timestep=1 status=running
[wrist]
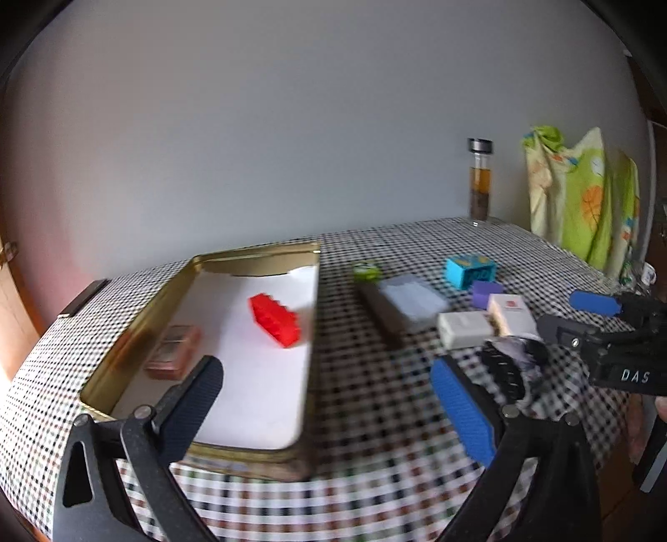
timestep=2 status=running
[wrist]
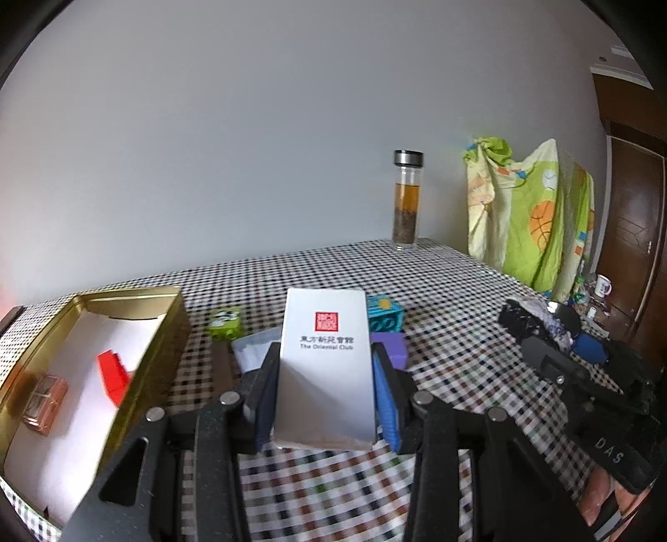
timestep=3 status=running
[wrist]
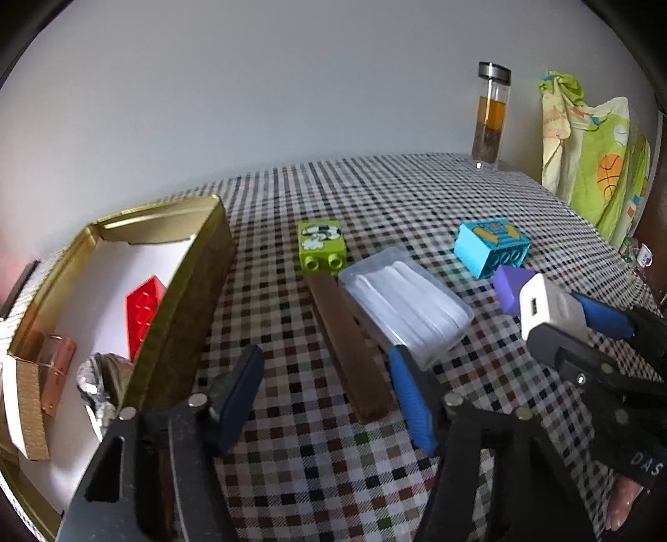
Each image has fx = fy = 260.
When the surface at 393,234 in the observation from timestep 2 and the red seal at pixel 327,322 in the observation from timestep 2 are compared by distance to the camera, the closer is the red seal at pixel 327,322 in the observation from timestep 2.
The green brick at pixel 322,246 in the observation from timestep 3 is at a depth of 16.7 cm.
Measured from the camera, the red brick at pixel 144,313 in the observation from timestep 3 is 13.2 cm away.
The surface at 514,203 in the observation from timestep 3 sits 28.3 cm from the camera.
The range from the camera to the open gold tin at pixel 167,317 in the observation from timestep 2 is 20.6 cm.
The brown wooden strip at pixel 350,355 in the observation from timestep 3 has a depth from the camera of 11.8 cm.
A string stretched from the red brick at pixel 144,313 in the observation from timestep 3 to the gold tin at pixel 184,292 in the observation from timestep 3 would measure 3.9 cm.
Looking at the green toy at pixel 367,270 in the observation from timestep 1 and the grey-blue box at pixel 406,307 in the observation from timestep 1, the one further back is the green toy.
